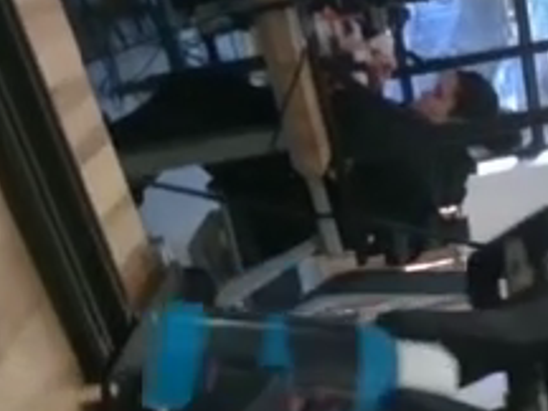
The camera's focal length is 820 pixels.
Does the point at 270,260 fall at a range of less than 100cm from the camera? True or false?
false
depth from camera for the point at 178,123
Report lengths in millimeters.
2102mm from the camera.
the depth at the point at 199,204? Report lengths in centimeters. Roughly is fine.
It's 244cm away.
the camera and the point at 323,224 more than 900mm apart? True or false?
true
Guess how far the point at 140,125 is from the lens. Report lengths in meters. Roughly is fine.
About 2.15m.
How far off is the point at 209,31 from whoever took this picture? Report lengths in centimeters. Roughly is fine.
Somewhere near 298cm.
